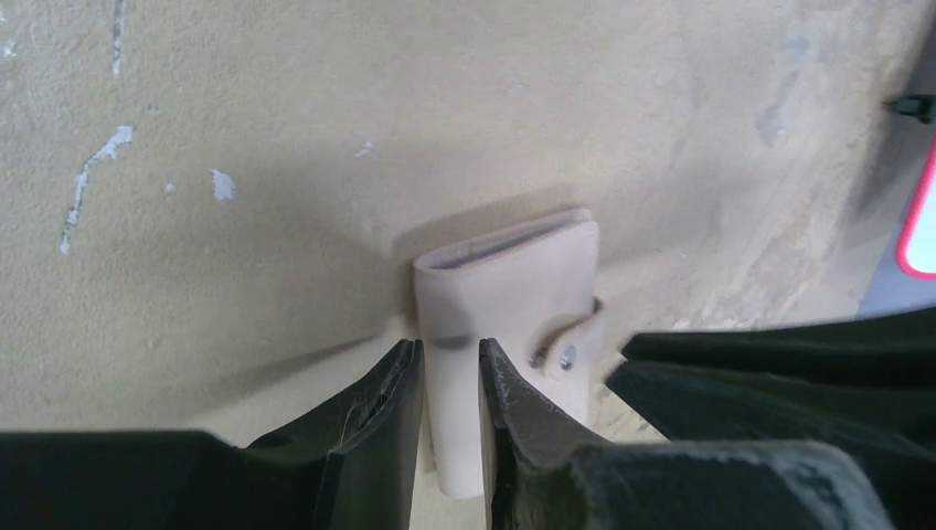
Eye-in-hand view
- Given the gripper's current pointing direction, how far ahead of the fingertips is the wallet at (x=504, y=284)?
- Around 0.022 metres.
- Lateral shift needed to align the end effector with the wallet at (x=504, y=284)?
- 0.018 metres to the right.
